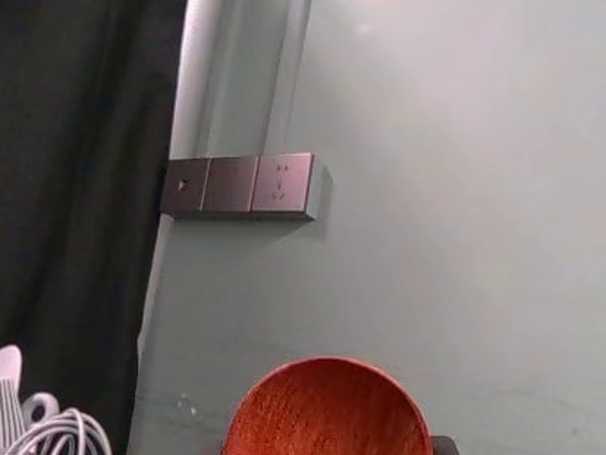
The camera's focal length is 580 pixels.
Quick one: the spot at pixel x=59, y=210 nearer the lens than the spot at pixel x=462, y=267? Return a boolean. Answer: false
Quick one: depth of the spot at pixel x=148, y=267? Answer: ~90.0 cm
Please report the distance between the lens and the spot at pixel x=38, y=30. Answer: ~81.0 cm
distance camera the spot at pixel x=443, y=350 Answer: ~68.6 cm
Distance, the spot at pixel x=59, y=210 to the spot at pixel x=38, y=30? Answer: ~25.6 cm
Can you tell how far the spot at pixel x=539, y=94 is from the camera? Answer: ~72.3 cm
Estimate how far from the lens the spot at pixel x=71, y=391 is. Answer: ~81.2 cm
